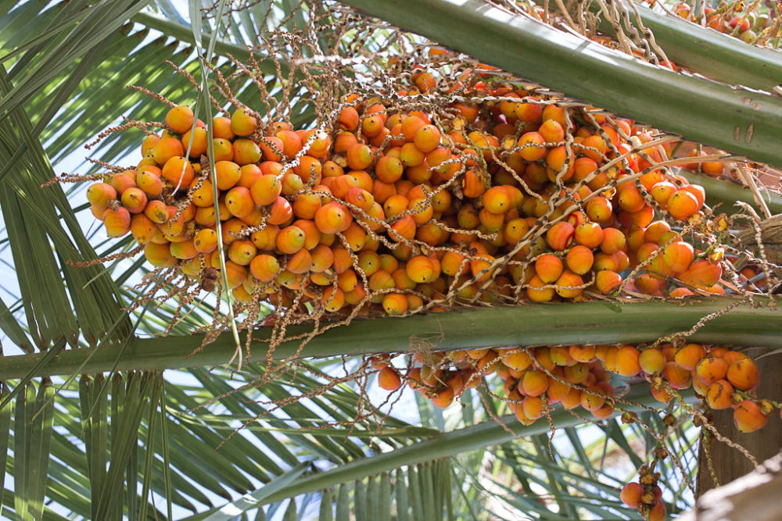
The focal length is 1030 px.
Q: How far away does the fruit bunch at pixel 416,205 sit from the point where this was shot?
A: 854 mm
